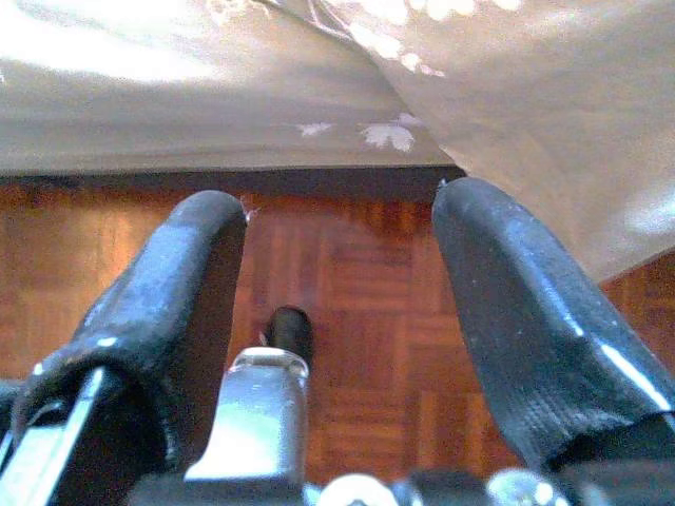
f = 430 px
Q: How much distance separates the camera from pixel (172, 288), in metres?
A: About 0.060 m.
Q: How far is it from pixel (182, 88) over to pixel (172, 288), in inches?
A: About 10.3 in.
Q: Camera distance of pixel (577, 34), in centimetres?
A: About 17.6 cm.
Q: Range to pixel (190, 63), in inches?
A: About 10.7 in.
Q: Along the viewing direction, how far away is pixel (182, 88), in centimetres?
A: About 28.3 cm.
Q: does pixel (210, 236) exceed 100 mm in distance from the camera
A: Nope.
